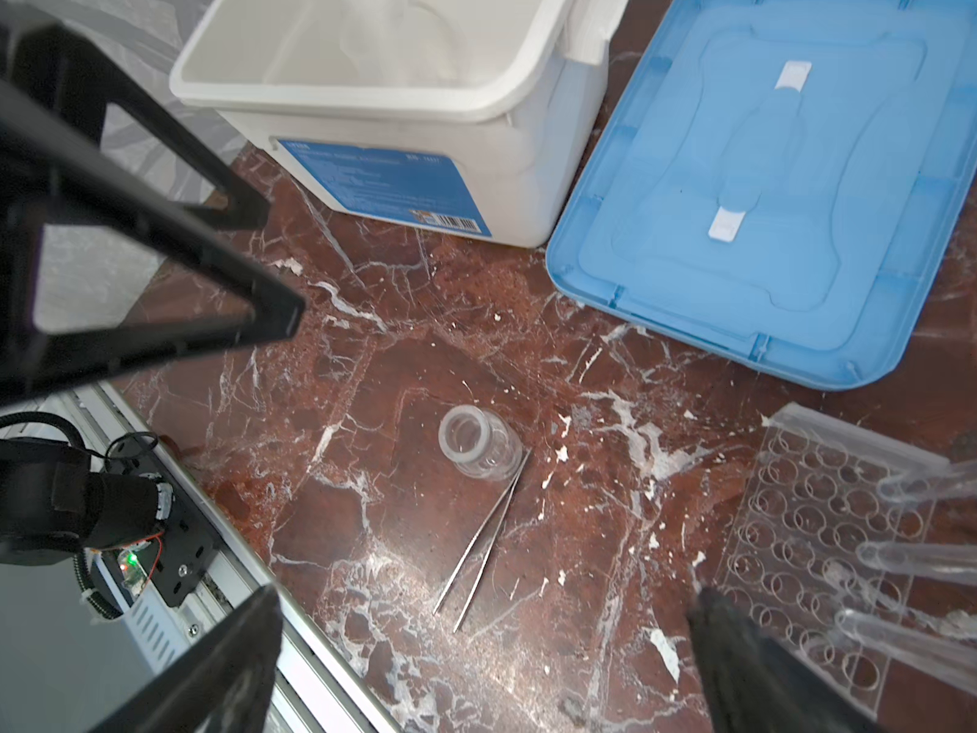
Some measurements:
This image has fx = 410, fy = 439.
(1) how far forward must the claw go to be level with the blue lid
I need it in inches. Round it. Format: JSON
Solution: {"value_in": 11}
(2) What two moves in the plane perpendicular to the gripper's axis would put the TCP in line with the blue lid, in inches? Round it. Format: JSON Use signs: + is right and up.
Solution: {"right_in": 9, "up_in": 2}
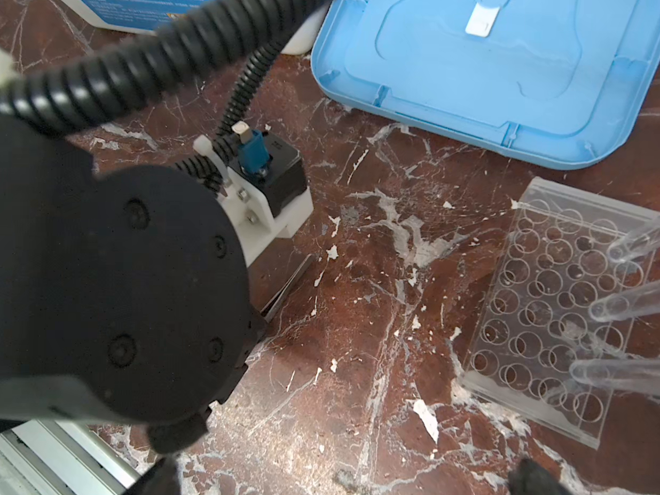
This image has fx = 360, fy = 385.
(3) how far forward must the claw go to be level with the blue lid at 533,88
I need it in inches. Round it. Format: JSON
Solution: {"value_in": 9}
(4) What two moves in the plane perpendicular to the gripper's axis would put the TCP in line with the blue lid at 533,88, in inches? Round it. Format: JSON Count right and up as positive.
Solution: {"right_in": 6, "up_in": 3}
